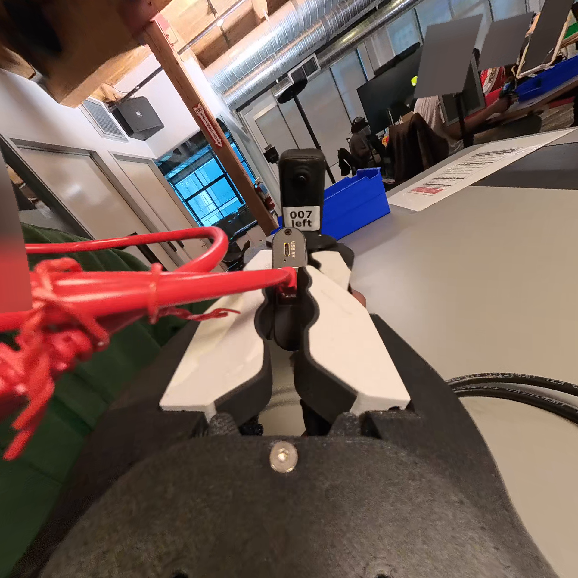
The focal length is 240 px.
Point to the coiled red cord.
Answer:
(187, 291)

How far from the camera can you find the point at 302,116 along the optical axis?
2.972 m

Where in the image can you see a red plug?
(290,278)

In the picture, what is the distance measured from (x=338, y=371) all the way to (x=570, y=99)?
14.355 ft

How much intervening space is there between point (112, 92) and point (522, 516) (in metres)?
5.154

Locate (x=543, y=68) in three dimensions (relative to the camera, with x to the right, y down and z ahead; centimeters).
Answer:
(194.3, -168.4, 184.9)

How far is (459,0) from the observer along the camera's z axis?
4694 mm

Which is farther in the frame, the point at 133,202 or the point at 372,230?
the point at 133,202

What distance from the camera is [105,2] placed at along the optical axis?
2259mm

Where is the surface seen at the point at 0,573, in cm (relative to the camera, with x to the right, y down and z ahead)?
(-18.0, 17.7, 15.1)

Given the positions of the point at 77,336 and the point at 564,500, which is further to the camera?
the point at 564,500

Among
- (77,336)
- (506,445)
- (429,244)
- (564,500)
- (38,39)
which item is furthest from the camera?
(38,39)

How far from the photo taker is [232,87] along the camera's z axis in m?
4.371

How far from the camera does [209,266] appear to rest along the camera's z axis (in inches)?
3.48

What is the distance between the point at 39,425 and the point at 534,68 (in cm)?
326.3

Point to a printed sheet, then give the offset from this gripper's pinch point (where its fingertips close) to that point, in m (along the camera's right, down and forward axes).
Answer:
(469, 174), offset (0.378, -0.230, 0.363)

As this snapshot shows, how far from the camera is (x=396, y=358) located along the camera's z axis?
7.6cm

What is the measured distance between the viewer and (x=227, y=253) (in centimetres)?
389.5

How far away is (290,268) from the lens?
12.6 cm

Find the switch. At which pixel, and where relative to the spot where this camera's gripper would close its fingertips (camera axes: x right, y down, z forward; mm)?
[288,328], offset (1, 31, -7)

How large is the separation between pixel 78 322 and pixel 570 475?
0.208 m
